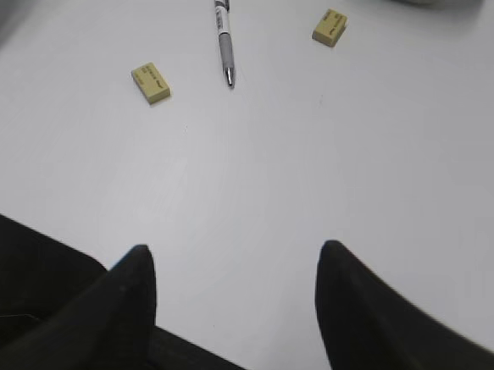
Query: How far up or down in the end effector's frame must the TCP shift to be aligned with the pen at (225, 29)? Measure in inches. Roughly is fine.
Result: up by 2 inches
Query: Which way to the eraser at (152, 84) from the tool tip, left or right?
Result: left
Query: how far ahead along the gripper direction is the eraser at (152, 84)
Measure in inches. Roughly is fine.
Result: around 11 inches
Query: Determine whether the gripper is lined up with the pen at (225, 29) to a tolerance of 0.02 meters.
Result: no
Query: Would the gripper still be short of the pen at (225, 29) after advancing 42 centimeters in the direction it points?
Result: no
